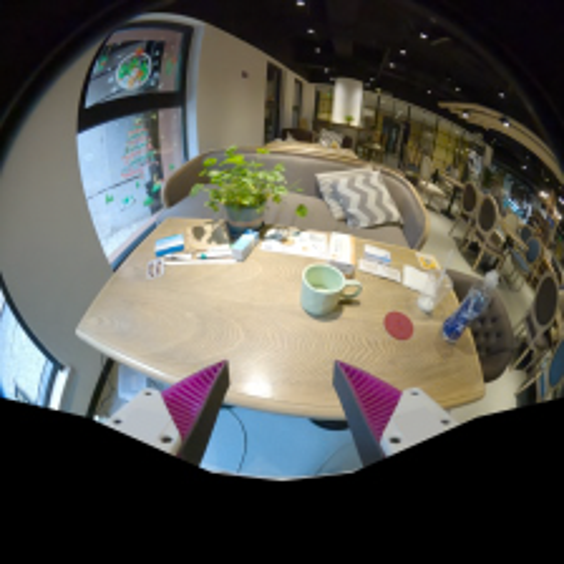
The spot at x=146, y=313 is 0.0 centimetres above the table.
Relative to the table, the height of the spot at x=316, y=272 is 6.1 centimetres.
